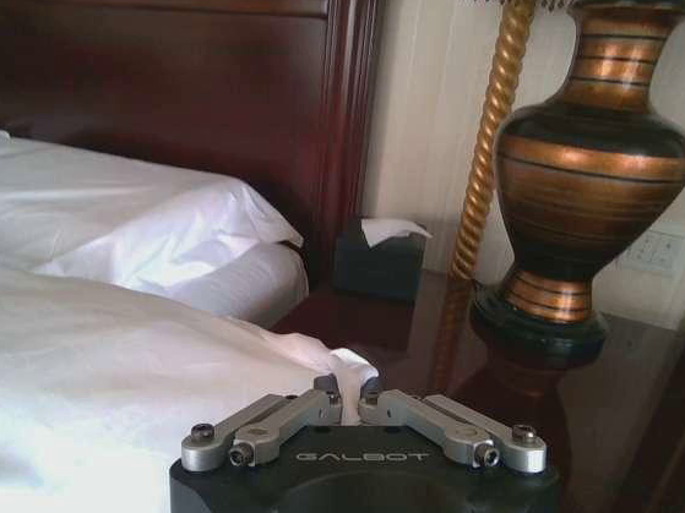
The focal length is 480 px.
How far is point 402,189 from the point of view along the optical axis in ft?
3.096

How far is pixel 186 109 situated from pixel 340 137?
1.128ft

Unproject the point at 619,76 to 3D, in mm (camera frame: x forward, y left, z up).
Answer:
(529, -296, 192)

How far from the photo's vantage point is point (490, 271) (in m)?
0.924

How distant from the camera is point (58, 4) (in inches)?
39.34

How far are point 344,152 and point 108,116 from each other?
57.2cm

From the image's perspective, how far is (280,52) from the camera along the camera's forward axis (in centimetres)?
86.2

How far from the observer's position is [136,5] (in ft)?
3.077

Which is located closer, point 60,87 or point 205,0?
point 205,0

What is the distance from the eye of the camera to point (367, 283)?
787 millimetres

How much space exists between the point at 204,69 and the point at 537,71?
1.978 feet

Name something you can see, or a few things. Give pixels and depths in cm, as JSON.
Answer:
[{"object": "tissue box", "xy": [380, 258], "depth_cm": 77.0}]

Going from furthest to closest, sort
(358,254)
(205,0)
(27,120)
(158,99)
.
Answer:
(27,120)
(158,99)
(205,0)
(358,254)

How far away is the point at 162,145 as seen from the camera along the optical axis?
103.0 cm

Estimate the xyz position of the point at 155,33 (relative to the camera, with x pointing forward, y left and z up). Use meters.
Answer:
(0.945, 0.371, 0.442)

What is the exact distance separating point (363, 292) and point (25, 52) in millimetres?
968

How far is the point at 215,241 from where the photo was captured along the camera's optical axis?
29.92 inches

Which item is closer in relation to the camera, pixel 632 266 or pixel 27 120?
pixel 632 266
